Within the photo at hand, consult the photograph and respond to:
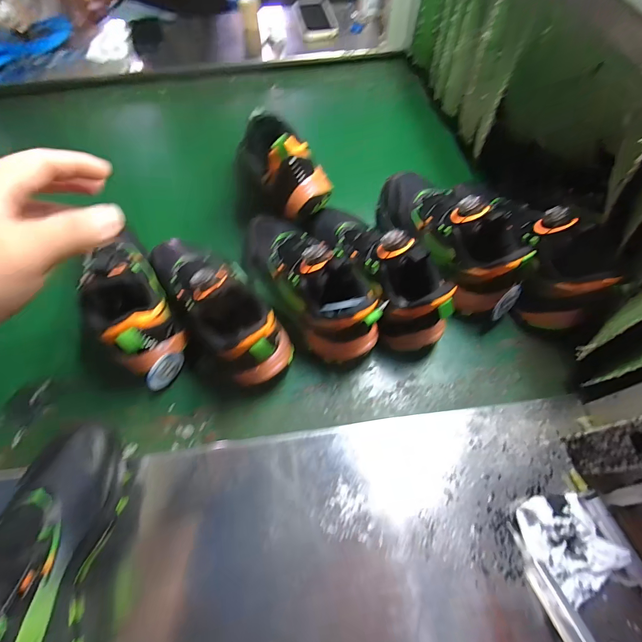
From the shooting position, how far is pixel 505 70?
1.624ft

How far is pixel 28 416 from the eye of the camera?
43.1 cm

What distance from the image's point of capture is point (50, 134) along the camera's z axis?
844 mm

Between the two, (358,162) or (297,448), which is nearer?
(297,448)

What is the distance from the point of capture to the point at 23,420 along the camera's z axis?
1.407 ft

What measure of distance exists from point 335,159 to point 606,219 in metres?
0.510

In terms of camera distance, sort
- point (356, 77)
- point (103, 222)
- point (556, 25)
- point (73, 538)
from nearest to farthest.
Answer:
point (103, 222)
point (73, 538)
point (556, 25)
point (356, 77)

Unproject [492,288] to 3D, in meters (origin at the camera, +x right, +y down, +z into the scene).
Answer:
(0.221, -0.041, 0.443)

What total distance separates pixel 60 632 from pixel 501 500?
0.430m

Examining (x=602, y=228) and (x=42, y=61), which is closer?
(x=602, y=228)

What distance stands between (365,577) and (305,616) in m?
0.064

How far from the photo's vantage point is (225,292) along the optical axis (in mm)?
366

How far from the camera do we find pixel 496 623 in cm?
30.9

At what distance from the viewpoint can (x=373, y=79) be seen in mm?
811

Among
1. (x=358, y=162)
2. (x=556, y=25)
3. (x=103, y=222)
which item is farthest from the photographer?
(x=358, y=162)

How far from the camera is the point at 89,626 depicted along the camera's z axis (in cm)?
32.8

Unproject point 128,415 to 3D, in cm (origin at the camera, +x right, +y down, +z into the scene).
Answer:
(-24.6, 12.1, 43.2)

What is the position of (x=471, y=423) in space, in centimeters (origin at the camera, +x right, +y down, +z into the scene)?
(17.5, 12.0, 39.5)

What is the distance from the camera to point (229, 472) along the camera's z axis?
0.367 metres

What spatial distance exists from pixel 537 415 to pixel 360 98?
747mm

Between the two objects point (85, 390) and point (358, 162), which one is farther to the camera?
point (358, 162)

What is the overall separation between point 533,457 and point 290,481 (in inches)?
10.60

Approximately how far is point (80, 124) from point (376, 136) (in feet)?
2.370
